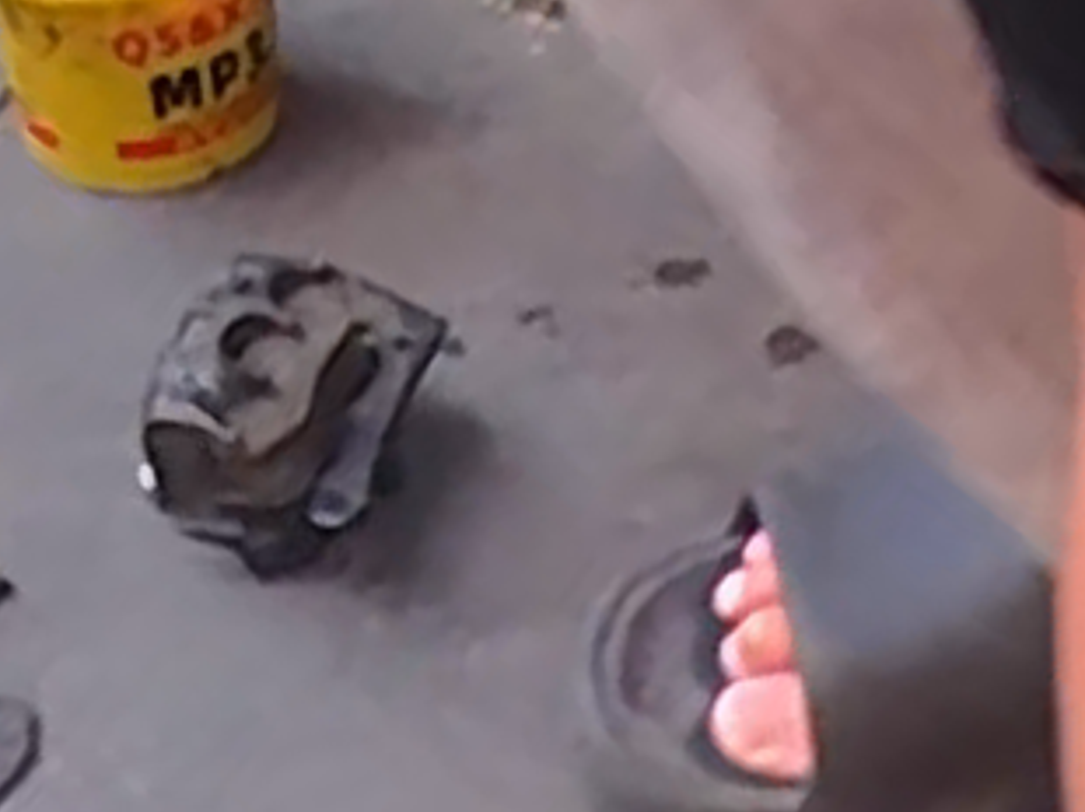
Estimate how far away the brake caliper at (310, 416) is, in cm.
75.6
